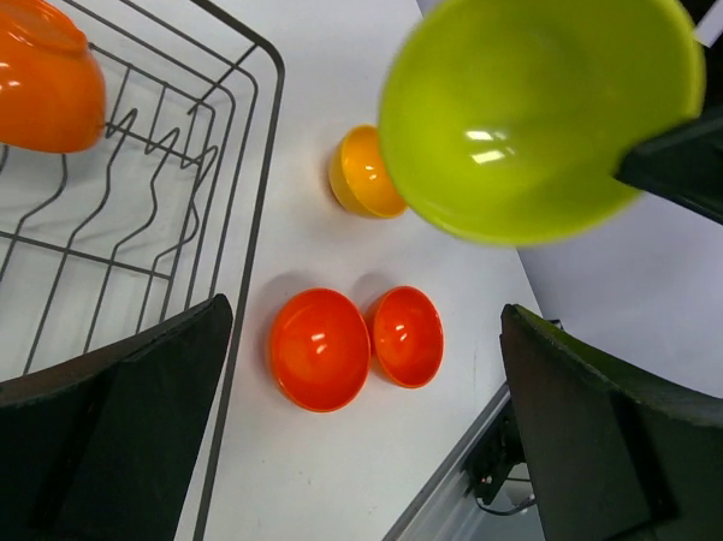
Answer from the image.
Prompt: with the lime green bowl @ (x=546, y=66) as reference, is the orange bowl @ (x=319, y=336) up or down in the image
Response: down

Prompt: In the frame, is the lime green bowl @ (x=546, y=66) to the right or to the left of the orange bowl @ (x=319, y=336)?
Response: right

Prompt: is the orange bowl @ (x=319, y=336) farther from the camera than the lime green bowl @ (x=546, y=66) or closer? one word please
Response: farther

